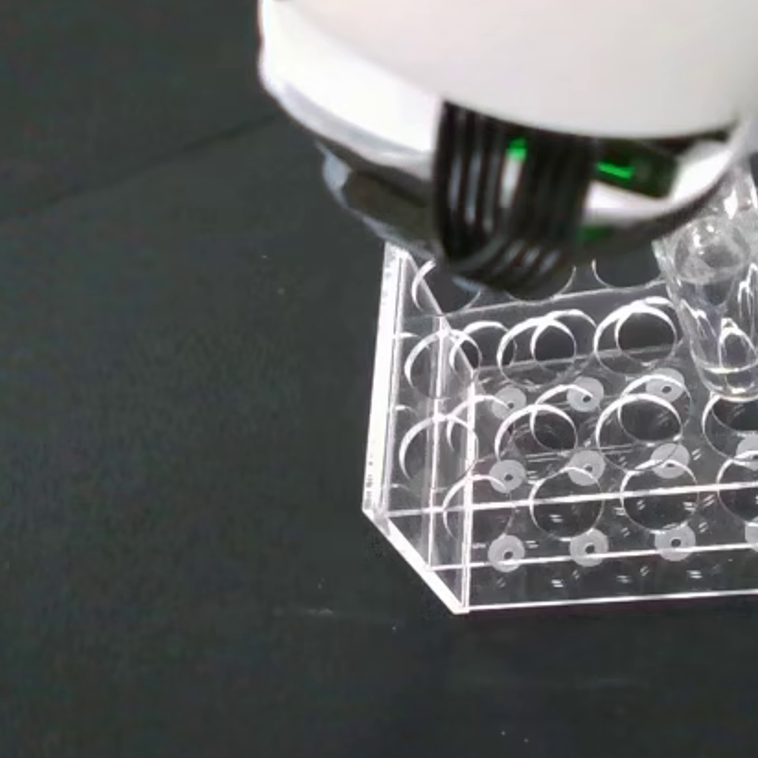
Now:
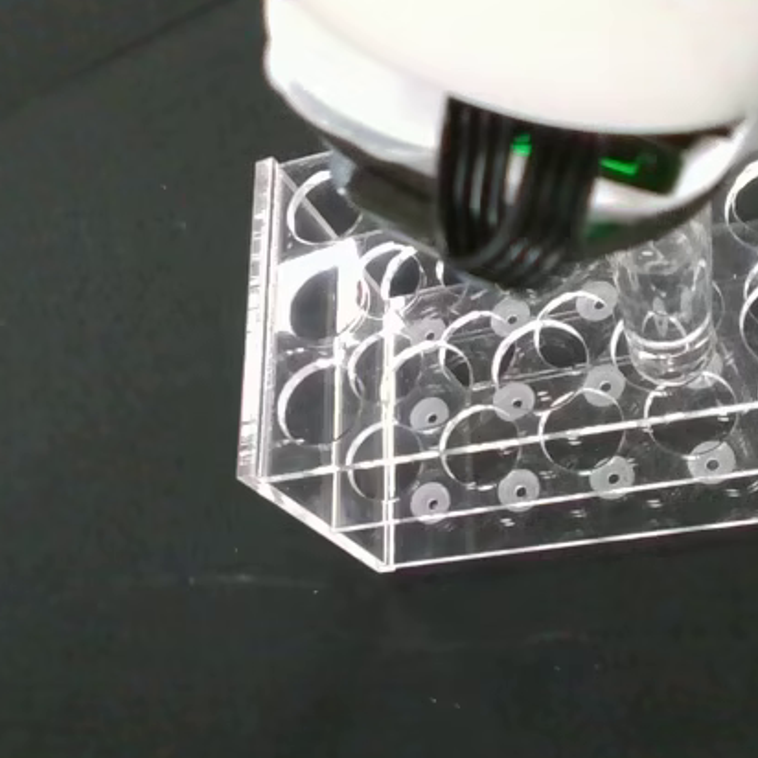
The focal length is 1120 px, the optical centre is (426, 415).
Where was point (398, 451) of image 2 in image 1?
[477, 506]
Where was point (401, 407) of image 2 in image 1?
[481, 466]
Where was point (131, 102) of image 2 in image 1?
[236, 179]
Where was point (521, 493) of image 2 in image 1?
[590, 550]
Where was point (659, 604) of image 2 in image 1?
[714, 658]
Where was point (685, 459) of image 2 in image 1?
[744, 525]
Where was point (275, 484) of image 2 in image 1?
[393, 519]
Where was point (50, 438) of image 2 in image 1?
[145, 474]
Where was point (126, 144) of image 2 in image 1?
[229, 216]
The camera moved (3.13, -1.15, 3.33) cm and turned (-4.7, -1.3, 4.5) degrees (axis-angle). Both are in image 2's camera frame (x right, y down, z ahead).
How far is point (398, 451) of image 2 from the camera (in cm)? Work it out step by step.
Match in image 1: (477, 506)
Lens distortion: small
Corrected for the turn = (477, 506) rotated by (4.7, 1.3, -4.5) degrees = (506, 409)
Parallax in x = 506 − 398 = 108 px
Pixels from centre = 506 − 426 = 80 px
Depth = (focal length × move right − pixels from centre × move ahead) ÷ parallax = (1120 × 3.13 − 80 × 3.33) ÷ 108 = (3505.6 − 266.4) ÷ 108 = 3239.2 ÷ 108 = 30.0 cm
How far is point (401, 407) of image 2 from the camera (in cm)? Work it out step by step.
Match in image 1: (481, 466)
Lens distortion: small
Corrected for the turn = (481, 466) rotated by (4.7, 1.3, -4.5) degrees = (507, 369)
Parallax in x = 507 − 401 = 106 px
Pixels from centre = 507 − 426 = 81 px
Depth = (focal length × move right − pixels from centre × move ahead) ÷ parallax = (1120 × 3.13 − 81 × 3.33) ÷ 106 = (3505.6 − 269.73) ÷ 106 = 3235.87 ÷ 106 = 30.5 cm
